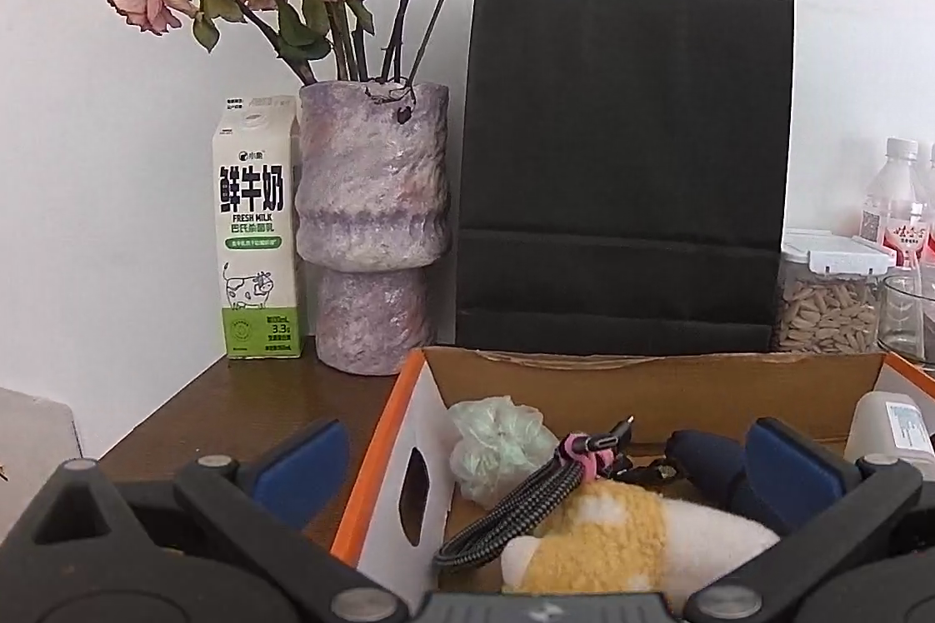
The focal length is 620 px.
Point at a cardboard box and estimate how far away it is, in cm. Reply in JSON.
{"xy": [397, 518], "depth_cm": 24.3}
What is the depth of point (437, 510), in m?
0.30
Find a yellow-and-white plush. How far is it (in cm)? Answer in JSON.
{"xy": [616, 536], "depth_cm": 22.8}
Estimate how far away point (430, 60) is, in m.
0.55
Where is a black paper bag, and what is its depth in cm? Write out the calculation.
Location: (625, 153)
Opposite edges: (466, 111), (788, 133)
Apparent span = sqrt((788 - 466)^2 + (133 - 111)^2) = 323 px
Actual span: about 24.7 cm
Depth = focal length * actual span / apparent span = 620 * 24.7 / 323 = 47.4 cm
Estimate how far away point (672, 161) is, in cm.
46.3
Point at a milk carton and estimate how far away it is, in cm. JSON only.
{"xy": [254, 161], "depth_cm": 48.0}
